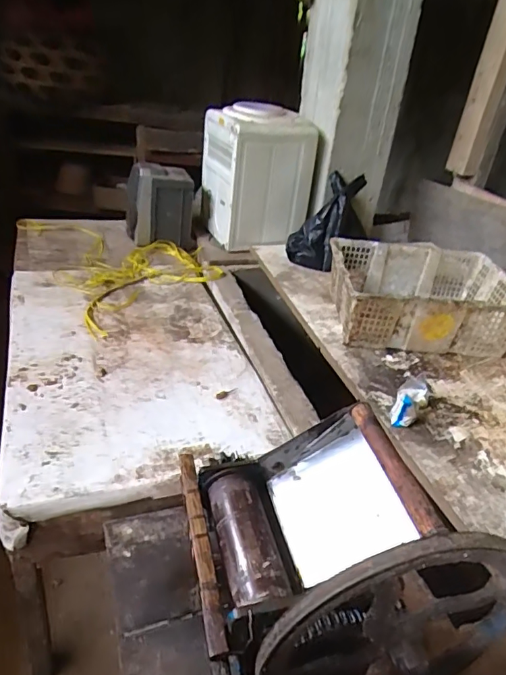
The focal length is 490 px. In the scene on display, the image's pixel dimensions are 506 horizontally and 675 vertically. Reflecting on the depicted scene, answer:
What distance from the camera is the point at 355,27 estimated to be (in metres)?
1.495

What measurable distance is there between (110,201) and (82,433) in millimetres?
2027

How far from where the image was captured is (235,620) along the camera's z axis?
416 mm

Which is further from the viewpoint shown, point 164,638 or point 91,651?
point 91,651

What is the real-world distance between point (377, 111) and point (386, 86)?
2.99 inches

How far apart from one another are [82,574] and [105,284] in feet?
2.649

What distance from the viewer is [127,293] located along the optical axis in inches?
56.38

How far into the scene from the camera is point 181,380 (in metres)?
1.118

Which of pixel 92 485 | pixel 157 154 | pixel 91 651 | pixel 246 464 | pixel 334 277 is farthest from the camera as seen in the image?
pixel 157 154

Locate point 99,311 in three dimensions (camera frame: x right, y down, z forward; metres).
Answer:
(-0.418, -0.071, 1.320)

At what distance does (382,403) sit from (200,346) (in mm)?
477

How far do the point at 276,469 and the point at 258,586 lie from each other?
0.147 metres

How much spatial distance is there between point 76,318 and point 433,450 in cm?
92.8

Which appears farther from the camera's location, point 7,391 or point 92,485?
point 7,391

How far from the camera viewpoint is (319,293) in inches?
59.25

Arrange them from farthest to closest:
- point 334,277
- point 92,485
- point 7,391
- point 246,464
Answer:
point 334,277 > point 7,391 > point 92,485 > point 246,464

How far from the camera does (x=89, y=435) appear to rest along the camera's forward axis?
93.4 cm

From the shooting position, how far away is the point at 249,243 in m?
1.718

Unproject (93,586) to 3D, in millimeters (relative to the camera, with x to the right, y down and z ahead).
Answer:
(-413, 646, 1256)

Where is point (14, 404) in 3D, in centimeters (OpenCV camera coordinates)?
(-48.3, 13.6, 98.3)

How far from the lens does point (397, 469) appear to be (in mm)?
476

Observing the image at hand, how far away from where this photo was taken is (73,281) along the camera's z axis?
1.443 metres

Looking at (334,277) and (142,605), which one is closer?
(142,605)
